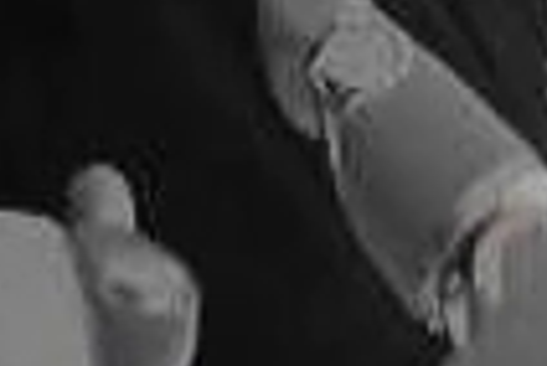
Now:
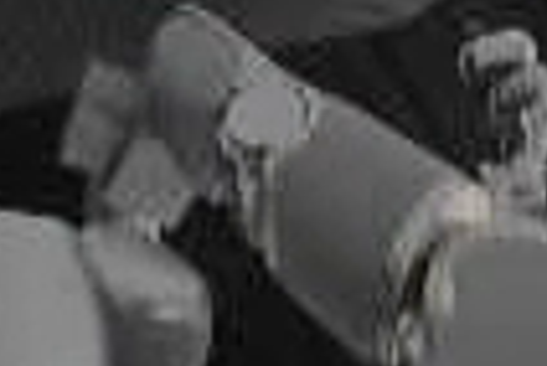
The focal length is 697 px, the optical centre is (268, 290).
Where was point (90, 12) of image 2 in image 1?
out of view
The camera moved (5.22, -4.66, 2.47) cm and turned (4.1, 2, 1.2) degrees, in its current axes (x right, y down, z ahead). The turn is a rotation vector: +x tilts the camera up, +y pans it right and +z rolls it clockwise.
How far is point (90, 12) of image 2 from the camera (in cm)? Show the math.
Match in image 1: out of view, so can't triangulate
Depth by eye ~ 30.8 cm
